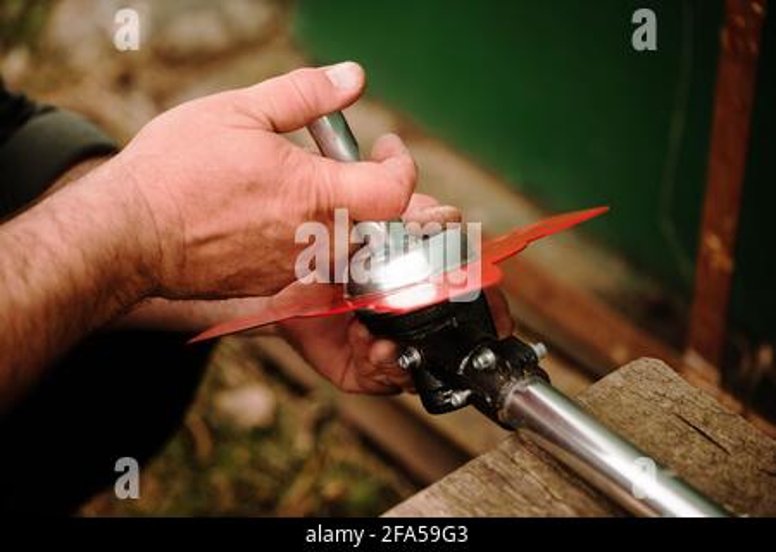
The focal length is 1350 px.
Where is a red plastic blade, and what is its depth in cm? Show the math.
Location: (411, 294)
Edges: (190, 342), (607, 207)
Apparent span = √((607 − 190)² + (342 − 207)²) = 438 px
Physical span ≈ 23.9 cm
Depth = focal length × physical span / apparent span = 1350 × 23.9 / 438 = 73.7 cm
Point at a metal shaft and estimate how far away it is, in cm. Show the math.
Location: (602, 454)
Edges: (509, 394), (728, 514)
Apparent span = √((728 − 509)² + (514 − 394)²) = 250 px
Physical span ≈ 13.0 cm
Depth = focal length × physical span / apparent span = 1350 × 13.0 / 250 = 70.2 cm
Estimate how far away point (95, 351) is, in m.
1.048
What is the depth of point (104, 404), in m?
1.075
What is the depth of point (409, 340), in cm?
78.0
